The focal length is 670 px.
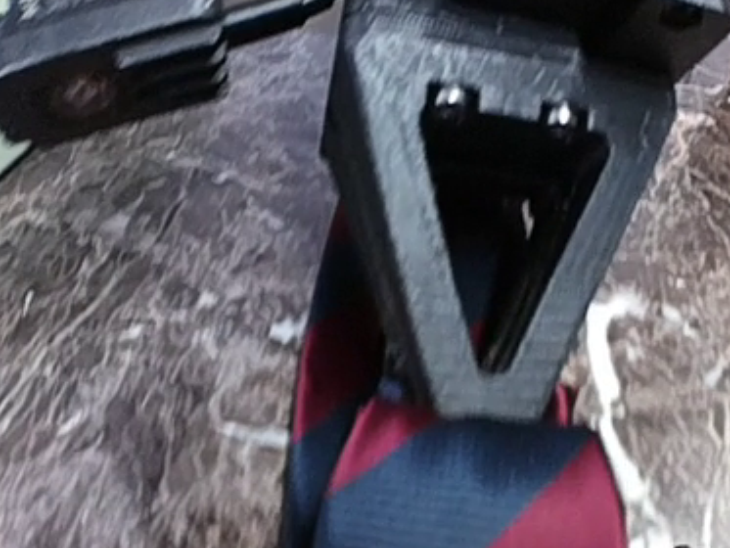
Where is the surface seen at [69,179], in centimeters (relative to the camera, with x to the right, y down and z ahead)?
(-10.7, -3.3, 22.6)

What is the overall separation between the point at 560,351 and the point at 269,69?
218mm

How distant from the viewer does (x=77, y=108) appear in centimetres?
12.8

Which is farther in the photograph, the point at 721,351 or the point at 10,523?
the point at 721,351

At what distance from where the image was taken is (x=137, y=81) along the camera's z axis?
0.126 metres

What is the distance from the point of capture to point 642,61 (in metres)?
0.117

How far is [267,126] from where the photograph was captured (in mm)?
248

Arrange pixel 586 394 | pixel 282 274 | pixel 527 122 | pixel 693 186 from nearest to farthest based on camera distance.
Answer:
pixel 527 122, pixel 586 394, pixel 282 274, pixel 693 186

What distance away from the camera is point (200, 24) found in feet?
0.389

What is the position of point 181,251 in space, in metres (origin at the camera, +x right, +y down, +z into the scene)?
(-0.054, -0.006, 0.192)

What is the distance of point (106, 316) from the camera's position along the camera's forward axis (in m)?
0.171

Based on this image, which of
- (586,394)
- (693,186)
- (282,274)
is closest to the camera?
(586,394)

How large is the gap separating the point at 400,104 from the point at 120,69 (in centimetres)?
5.4

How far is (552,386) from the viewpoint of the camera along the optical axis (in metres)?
0.115

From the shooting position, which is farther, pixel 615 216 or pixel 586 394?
pixel 586 394

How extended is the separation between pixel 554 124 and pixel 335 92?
41mm

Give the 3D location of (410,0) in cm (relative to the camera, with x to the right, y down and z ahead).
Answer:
(0.8, -4.9, 11.5)

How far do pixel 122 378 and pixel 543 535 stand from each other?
4.26 inches

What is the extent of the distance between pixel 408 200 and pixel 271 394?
61mm

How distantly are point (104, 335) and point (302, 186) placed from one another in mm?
81

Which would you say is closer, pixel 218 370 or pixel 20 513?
pixel 20 513

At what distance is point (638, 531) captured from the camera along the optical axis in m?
0.117

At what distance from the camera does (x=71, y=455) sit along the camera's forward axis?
137 mm
